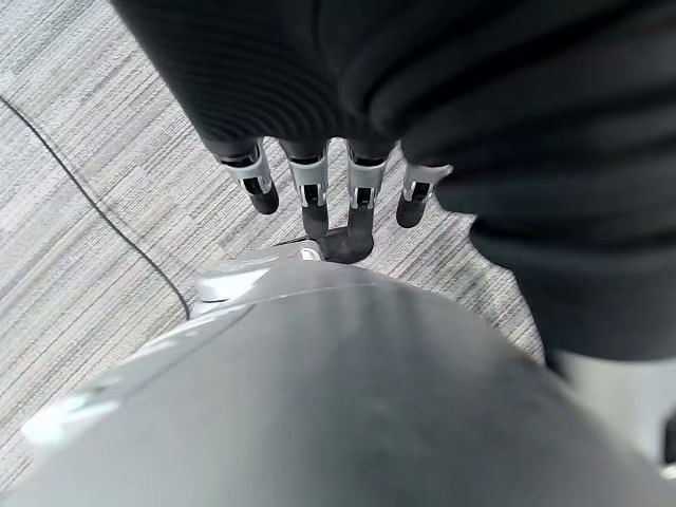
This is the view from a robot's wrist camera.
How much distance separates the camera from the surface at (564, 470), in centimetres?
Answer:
6.3 centimetres
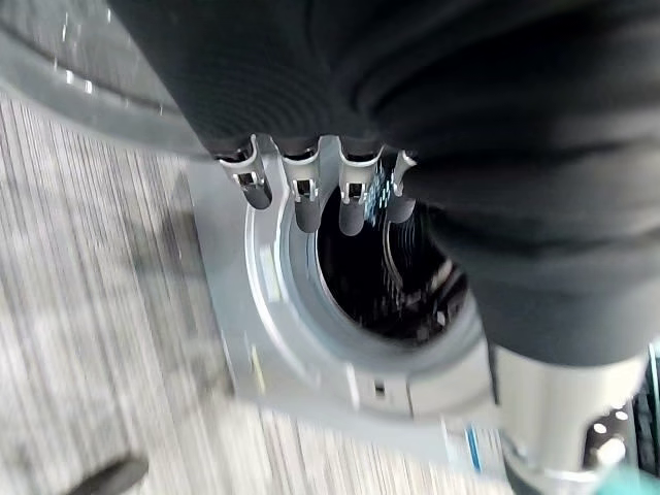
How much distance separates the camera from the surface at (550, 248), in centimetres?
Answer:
6.2 centimetres
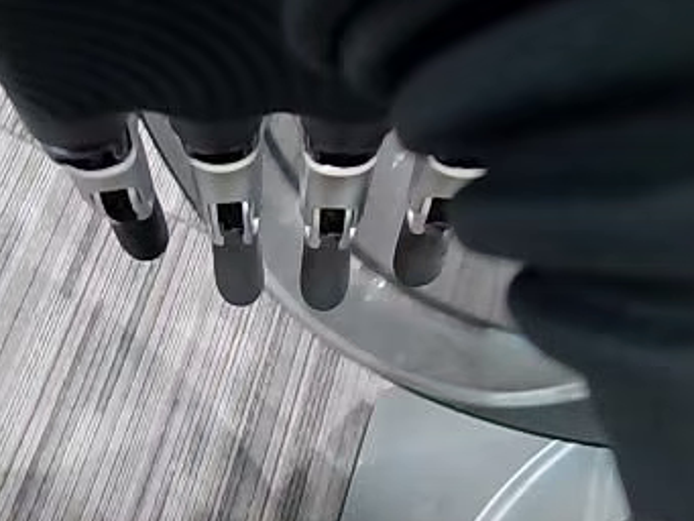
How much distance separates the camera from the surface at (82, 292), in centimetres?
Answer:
53.3 centimetres
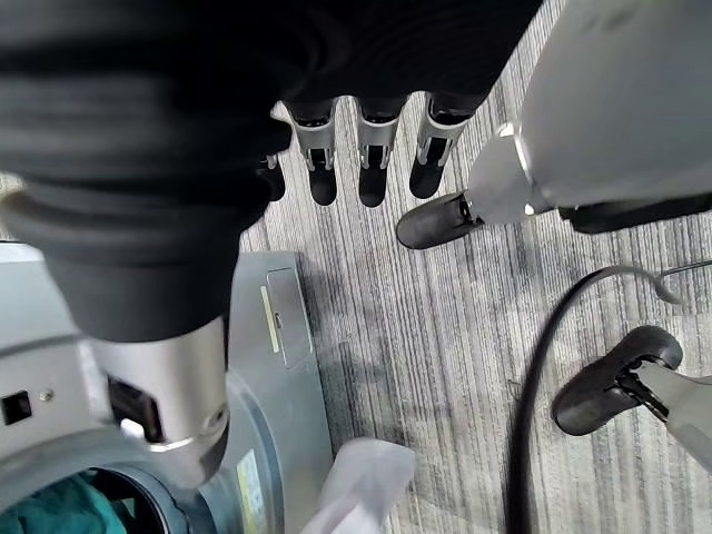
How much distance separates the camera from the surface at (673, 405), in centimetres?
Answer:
34.1 centimetres
